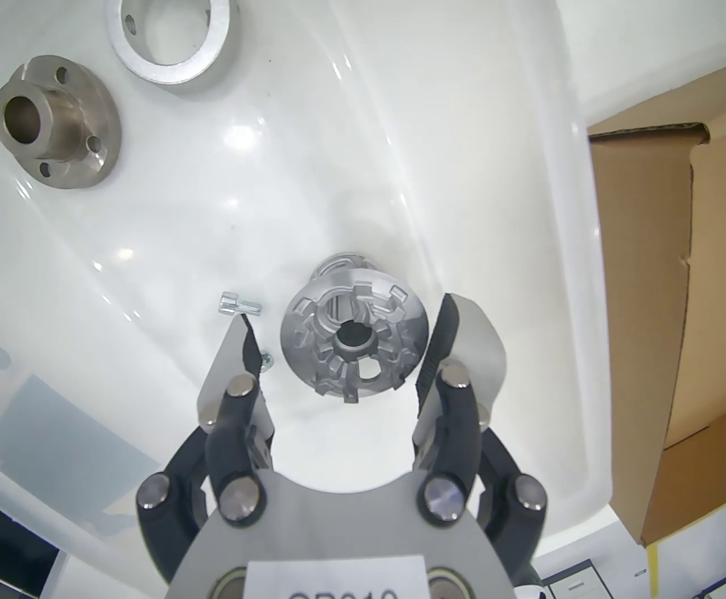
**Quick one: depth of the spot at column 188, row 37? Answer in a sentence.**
The spot at column 188, row 37 has a depth from the camera of 10.8cm.

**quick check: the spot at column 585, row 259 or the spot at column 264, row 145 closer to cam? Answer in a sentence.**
In this photo, of the spot at column 585, row 259 and the spot at column 264, row 145, the one closer to the camera is the spot at column 264, row 145.

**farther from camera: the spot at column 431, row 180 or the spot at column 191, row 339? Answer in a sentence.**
From the camera's viewpoint, the farther of the spot at column 431, row 180 and the spot at column 191, row 339 is the spot at column 191, row 339.

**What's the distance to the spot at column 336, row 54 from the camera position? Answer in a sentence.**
Measured from the camera, the spot at column 336, row 54 is 11.6cm away.

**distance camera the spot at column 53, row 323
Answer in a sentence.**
Looking through the camera, the spot at column 53, row 323 is about 16.6cm away.

